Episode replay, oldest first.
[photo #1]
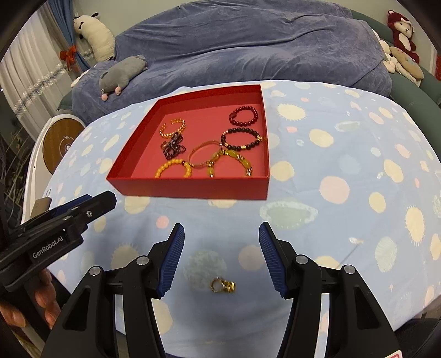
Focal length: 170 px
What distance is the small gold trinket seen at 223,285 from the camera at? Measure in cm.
The small gold trinket seen at 223,285 sits about 16.5 centimetres away.
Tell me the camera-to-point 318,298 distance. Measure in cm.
It's 4.9 centimetres away.
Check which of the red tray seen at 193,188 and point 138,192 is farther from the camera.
That would be point 138,192.
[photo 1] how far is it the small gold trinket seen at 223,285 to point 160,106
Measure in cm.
Around 39.2 centimetres.
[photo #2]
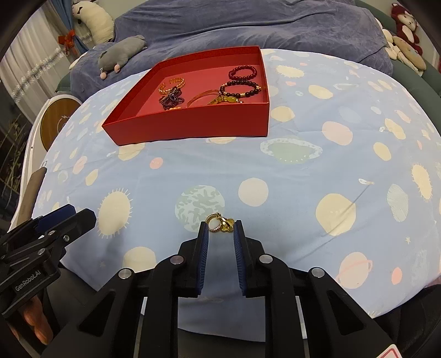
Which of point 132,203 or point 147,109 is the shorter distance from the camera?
Point 132,203 is closer.
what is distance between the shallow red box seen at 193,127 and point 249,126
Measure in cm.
~6.8 centimetres
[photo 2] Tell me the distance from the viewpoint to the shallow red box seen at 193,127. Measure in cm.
It's about 19.9 centimetres away.
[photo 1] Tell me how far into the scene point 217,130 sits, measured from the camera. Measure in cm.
Roughly 31.0 centimetres from the viewpoint.
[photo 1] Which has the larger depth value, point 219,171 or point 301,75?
Point 301,75 is the more distant one.
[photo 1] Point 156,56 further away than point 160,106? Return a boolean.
true
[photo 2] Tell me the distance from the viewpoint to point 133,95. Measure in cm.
It's 26.4 centimetres away.
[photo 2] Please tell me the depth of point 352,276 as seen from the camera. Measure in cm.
About 10.3 centimetres.
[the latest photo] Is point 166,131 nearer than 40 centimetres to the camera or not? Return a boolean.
true
